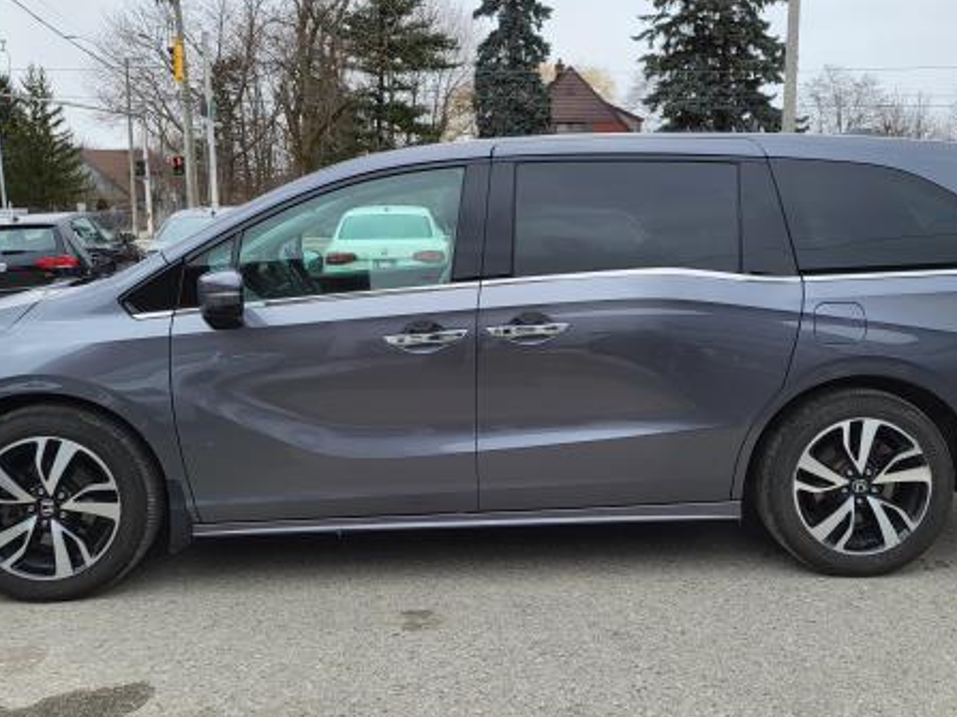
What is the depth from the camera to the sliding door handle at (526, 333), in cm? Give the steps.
Edge pixels: (485, 331), (568, 327)
Physical size parallel to the image plane ~ 29.8 cm
Size in pixels = sqrt((568 - 485)**2 + (331 - 327)**2) = 83 px
Focal length ~ 1030 px
Distance from the camera = focal length * physical size / size in pixels = 1030 * 29.8 / 83 = 369.8 cm
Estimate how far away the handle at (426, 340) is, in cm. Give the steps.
Edge pixels: (384, 340), (468, 334)
Physical size parallel to the image plane ~ 30.5 cm
Size in pixels = sqrt((468 - 384)**2 + (340 - 334)**2) = 84 px
Distance from the camera = focal length * physical size / size in pixels = 1030 * 30.5 / 84 = 374.0 cm
